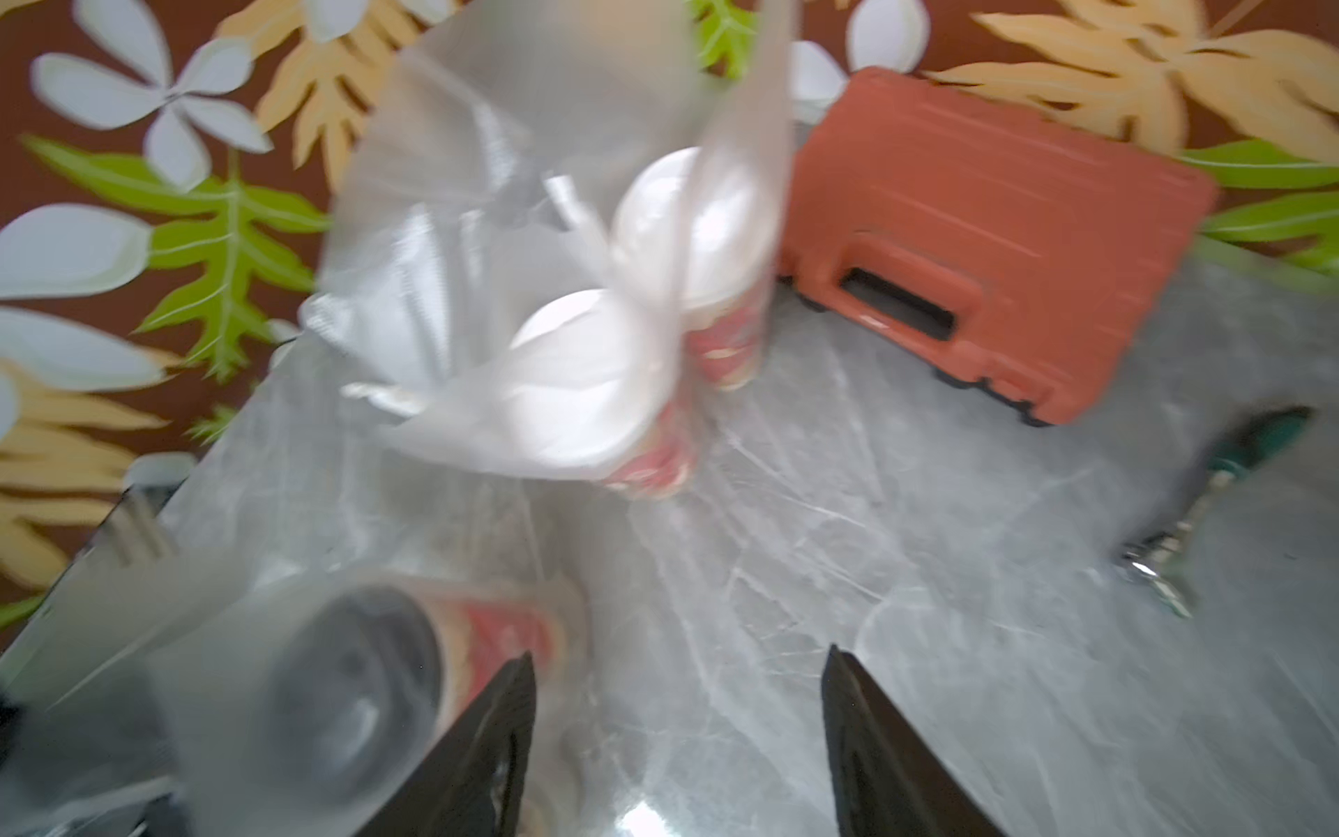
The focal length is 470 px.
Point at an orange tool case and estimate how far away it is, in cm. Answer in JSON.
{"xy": [992, 234], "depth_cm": 33.1}
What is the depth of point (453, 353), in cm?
22.1
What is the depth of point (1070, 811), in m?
0.277
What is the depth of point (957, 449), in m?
0.349
